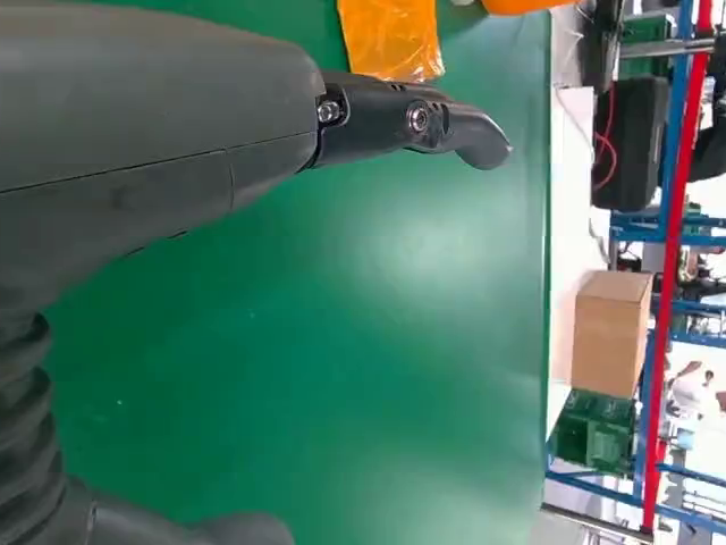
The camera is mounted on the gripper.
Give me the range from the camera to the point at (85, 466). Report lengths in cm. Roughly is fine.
20 cm

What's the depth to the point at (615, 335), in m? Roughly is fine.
0.95 m

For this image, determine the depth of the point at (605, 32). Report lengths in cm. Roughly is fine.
74 cm

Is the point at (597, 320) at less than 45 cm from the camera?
no

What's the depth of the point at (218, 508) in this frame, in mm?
261 mm

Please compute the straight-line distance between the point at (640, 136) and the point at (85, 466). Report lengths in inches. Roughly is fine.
40 in

